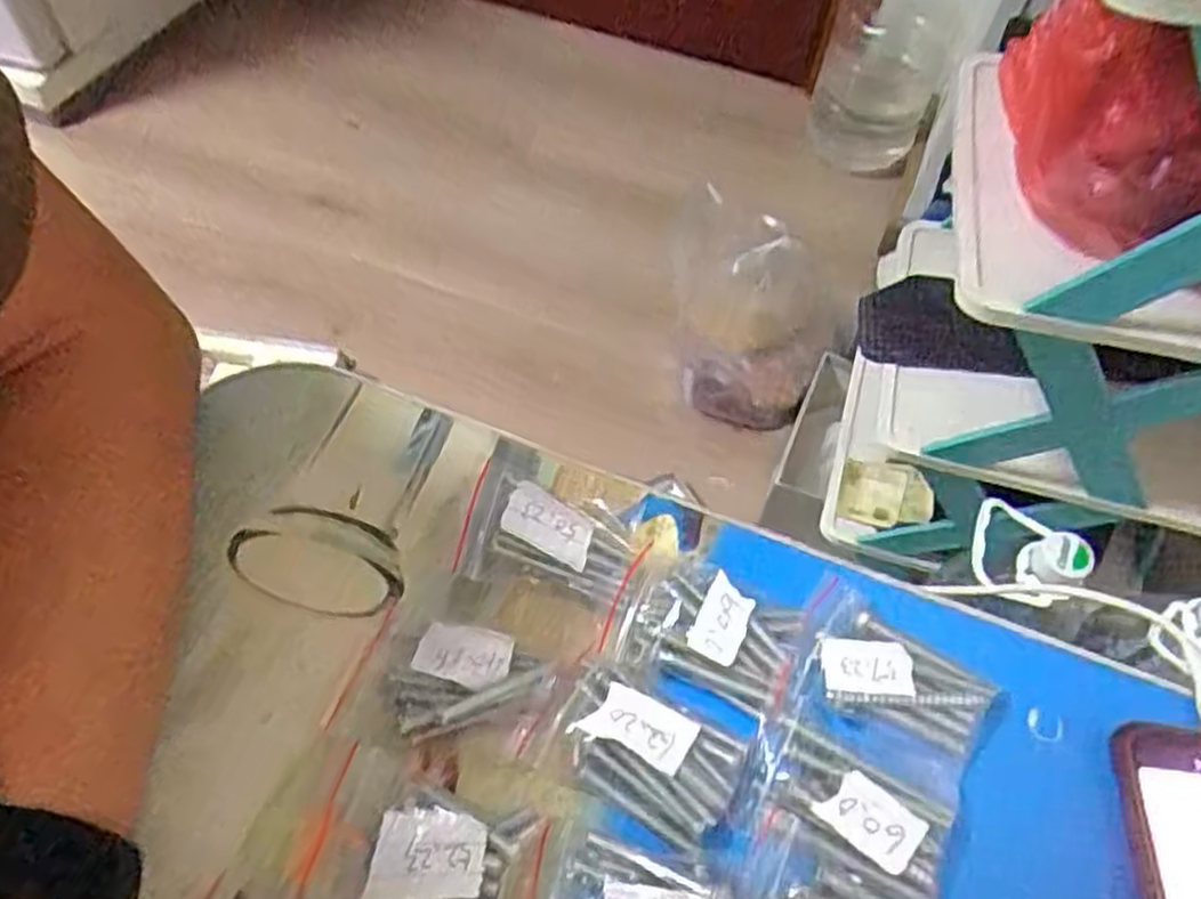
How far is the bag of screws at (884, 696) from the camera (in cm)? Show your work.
Opposite edges: (803, 654), (978, 749)
Physical span ≈ 6.4 cm
Span in pixels = √((978 - 803)² + (749 - 654)²) = 199 px
Focal length ≈ 870 px
Distance from the camera = focal length × physical span / span in pixels = 870 × 6.4 / 199 = 28.0 cm
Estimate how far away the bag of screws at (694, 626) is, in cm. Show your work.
Opposite edges: (622, 605), (792, 666)
Physical span ≈ 6.1 cm
Span in pixels = √((792 - 622)² + (666 - 605)²) = 181 px
Distance from the camera = focal length × physical span / span in pixels = 870 × 6.1 / 181 = 29.3 cm
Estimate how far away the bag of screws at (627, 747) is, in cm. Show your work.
Opposite edges: (551, 705), (730, 809)
Physical span ≈ 6.4 cm
Span in pixels = √((730 - 551)² + (809 - 705)²) = 207 px
Distance from the camera = focal length × physical span / span in pixels = 870 × 6.4 / 207 = 26.9 cm
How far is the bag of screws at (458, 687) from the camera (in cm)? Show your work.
Opposite edges: (367, 660), (548, 701)
Physical span ≈ 6.0 cm
Span in pixels = √((548 - 367)² + (701 - 660)²) = 186 px
Distance from the camera = focal length × physical span / span in pixels = 870 × 6.0 / 186 = 28.1 cm
